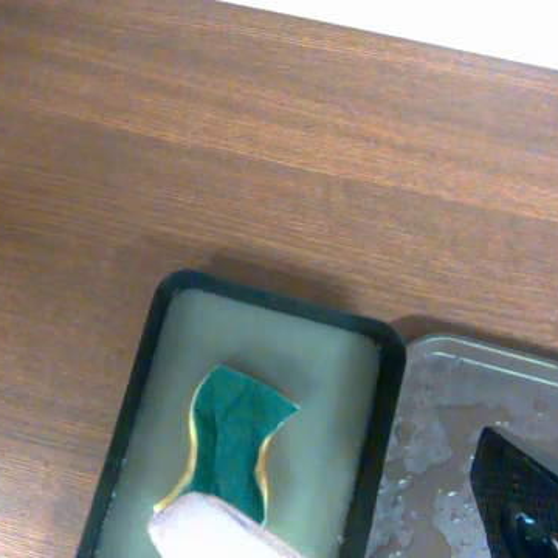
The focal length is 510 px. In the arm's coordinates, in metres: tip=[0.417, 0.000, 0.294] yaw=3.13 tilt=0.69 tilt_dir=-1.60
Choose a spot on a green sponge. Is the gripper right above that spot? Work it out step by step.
Green sponge: at (239, 409)
Spot straight below the gripper: (223, 414)
Gap right in the picture ≈ 0.011 m
Gap up in the picture ≈ 0.003 m
Picture right, in the arm's axes = (cos(yaw), sin(yaw)) = (cos(3.13), sin(3.13)) = (-1.000, 0.012)
Picture up, in the arm's axes = (-sin(yaw), cos(yaw)) = (-0.012, -1.000)
Move = gap right * picture right + gap up * picture up = 0.011 * (-1.000, 0.012) + 0.003 * (-0.012, -1.000) = (-0.011, -0.003) m
Target = tip + move = (0.417, 0.000) + (-0.011, -0.003) = (0.406, -0.003) m
Length of the move = sqrt((-0.011)^2 + (-0.003)^2) = 0.011 m
Lined up (within 0.02 m)? 0.011 < 0.02, so yes
